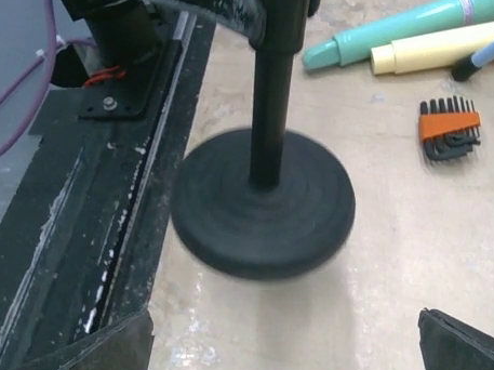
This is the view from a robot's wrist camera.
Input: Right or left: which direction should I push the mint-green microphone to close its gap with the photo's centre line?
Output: left
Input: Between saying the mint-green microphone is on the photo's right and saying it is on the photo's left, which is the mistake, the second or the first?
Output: the second
